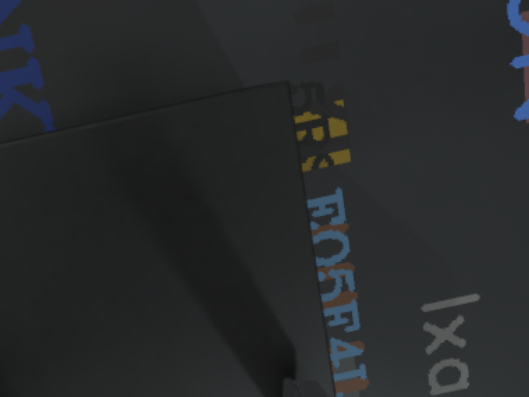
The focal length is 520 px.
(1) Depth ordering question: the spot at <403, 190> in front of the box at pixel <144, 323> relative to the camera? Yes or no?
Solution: No
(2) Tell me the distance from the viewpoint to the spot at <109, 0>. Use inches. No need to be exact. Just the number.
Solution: 6
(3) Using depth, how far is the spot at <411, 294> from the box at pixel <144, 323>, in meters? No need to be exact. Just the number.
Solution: 0.11
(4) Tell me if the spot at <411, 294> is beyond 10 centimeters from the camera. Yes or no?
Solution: Yes
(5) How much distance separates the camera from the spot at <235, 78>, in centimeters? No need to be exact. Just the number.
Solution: 17
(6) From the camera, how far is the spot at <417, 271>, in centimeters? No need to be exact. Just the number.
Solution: 20
